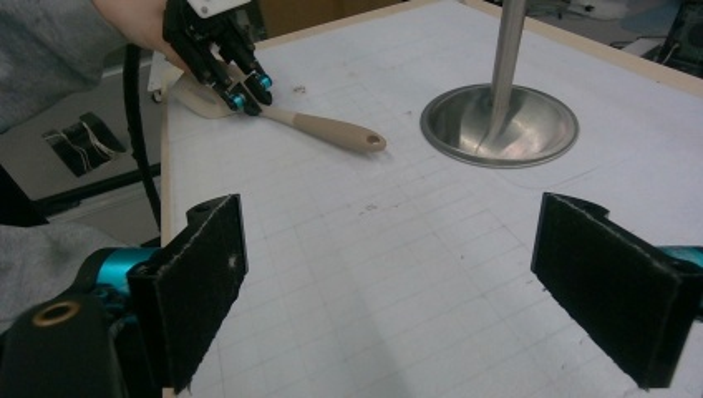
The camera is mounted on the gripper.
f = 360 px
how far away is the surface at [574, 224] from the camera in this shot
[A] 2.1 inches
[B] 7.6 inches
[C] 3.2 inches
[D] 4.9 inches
[C]
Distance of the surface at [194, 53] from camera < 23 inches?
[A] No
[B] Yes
[B]
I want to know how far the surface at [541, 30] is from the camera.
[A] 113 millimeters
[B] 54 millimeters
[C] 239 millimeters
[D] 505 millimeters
[D]
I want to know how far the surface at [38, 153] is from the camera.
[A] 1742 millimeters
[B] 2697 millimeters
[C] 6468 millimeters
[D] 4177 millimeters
[A]
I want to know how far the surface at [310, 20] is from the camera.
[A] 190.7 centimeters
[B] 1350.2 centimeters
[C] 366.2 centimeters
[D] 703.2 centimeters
[A]
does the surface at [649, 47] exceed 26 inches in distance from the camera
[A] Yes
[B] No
[A]
